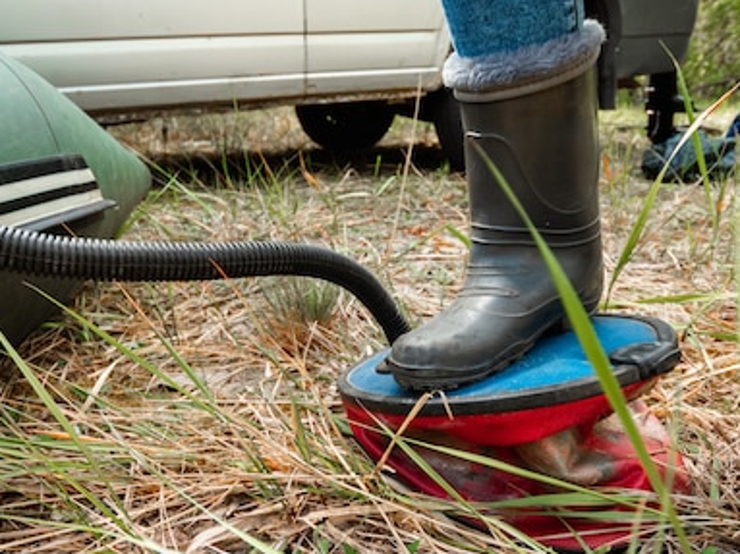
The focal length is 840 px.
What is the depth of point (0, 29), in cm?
144.1
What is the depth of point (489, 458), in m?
0.739
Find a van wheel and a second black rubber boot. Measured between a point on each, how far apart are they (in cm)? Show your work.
Van wheel: at (344, 124), depth: about 244.8 cm
Second black rubber boot: at (503, 238), depth: about 79.3 cm
Gap across the image: about 42.1 cm
Depth gap = 244.8 - 79.3 = 165.5 cm
Straight-line distance = sqrt(gap across the image^2 + depth gap^2) = sqrt(42.1^2 + 165.5^2) = 170.8 cm
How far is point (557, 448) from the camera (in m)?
0.746
